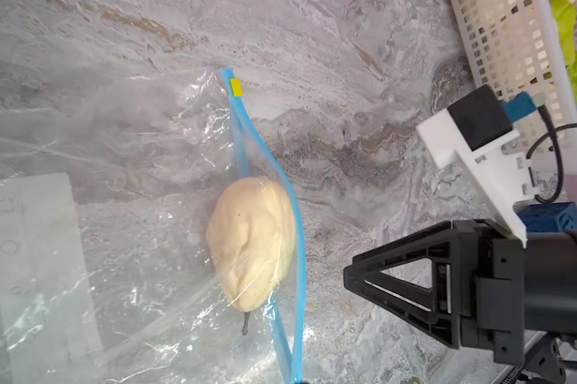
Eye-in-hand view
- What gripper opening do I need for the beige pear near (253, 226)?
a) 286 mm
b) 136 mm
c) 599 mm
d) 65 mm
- d)
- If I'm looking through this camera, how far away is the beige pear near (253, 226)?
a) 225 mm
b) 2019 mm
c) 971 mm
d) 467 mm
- a)
